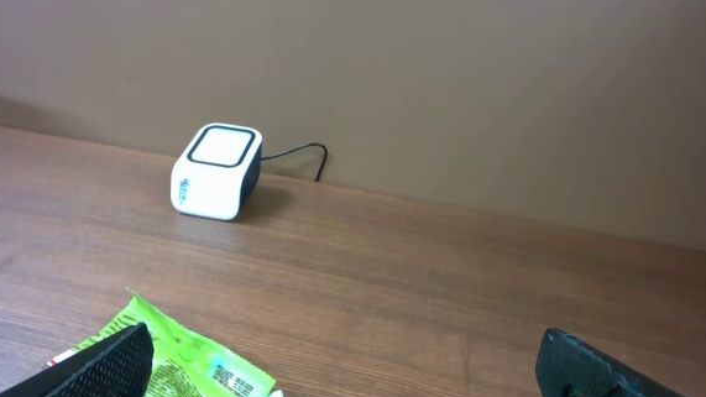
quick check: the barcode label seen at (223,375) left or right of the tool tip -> left
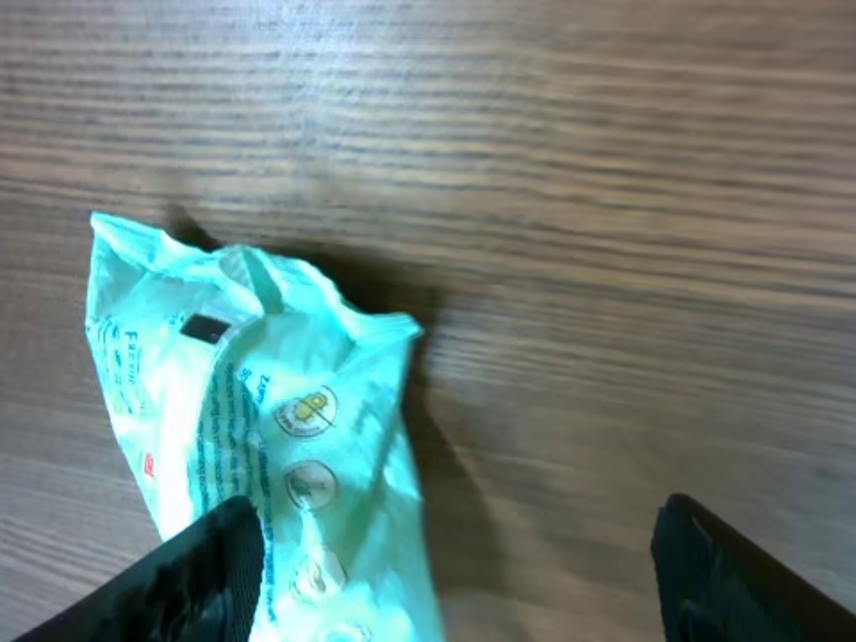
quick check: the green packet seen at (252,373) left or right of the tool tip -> left
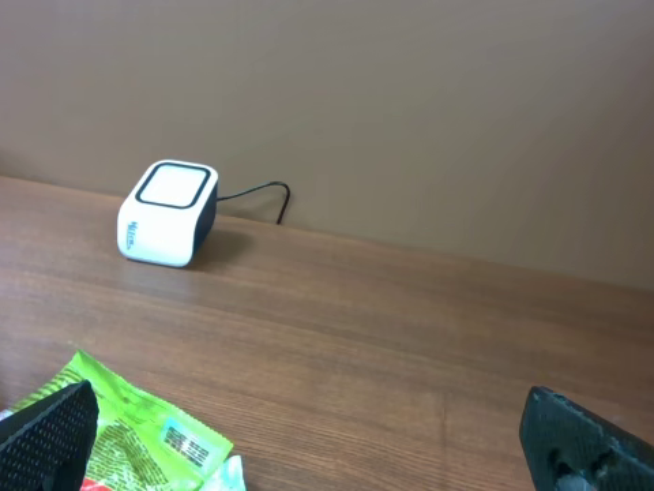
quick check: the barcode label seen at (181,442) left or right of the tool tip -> left
